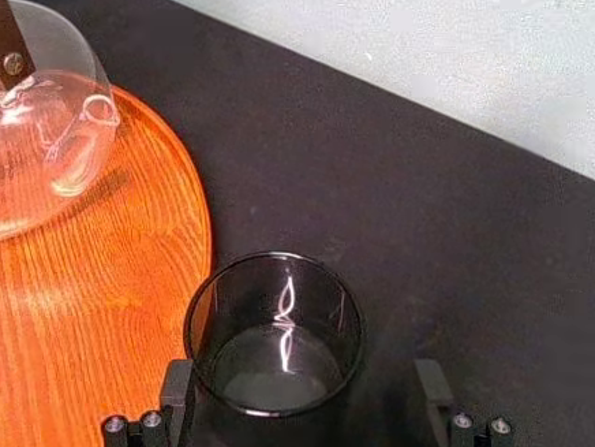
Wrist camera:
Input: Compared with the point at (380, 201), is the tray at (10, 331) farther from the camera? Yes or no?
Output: No.
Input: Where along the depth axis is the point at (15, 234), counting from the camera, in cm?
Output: About 27.2 cm.
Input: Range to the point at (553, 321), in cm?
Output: About 26.1 cm.
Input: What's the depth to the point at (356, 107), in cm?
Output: About 35.7 cm.
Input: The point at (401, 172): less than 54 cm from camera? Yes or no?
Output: Yes.
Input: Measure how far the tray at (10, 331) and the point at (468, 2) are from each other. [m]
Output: About 0.294 m.
